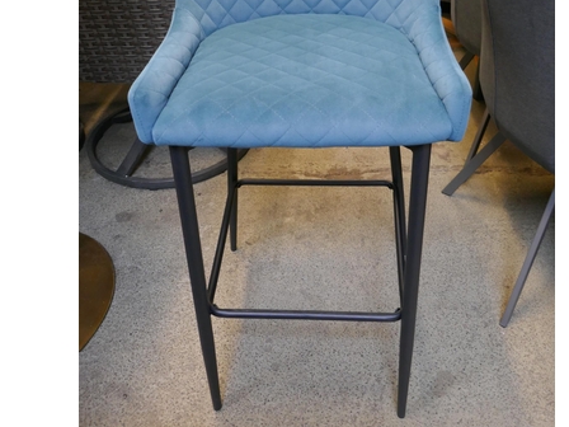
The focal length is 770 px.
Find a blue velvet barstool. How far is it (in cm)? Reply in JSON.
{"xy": [302, 28], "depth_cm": 139.3}
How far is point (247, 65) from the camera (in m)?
1.260
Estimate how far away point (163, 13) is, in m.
1.890
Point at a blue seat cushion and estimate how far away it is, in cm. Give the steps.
Position in the image: (302, 88)
Endpoints: (173, 90), (432, 85)
Apparent size = √((432 − 173)² + (90 − 85)²) = 259 px
Actual size ≈ 40.2 cm
Distance = focal length × actual size / apparent size = 770 × 40.2 / 259 = 119.5 cm
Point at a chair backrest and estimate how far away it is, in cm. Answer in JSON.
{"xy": [515, 13], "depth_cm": 146.9}
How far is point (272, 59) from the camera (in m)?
1.279
